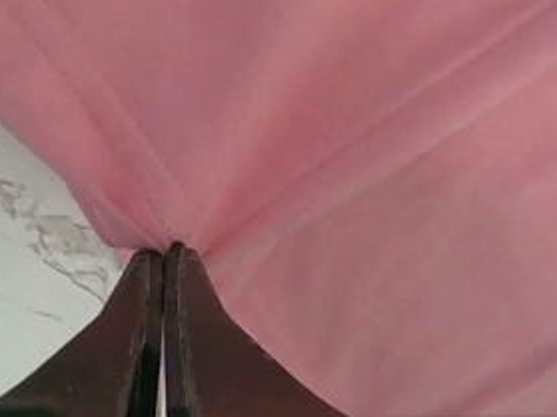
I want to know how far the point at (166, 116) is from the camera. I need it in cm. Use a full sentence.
Along the camera's viewing axis, the point at (166, 116) is 20.3 cm out.
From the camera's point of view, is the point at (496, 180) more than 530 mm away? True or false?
false
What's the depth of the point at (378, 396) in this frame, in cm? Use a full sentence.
In this image, the depth of the point at (378, 396) is roughly 25.5 cm.
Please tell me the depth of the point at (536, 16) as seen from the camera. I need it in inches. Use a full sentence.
The distance between the lens and the point at (536, 16) is 8.3 in.
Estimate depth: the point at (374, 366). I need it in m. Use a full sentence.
The z-distance from the camera to the point at (374, 366) is 0.250 m.
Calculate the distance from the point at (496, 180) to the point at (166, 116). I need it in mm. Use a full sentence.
Between the point at (496, 180) and the point at (166, 116), the distance is 94 mm.
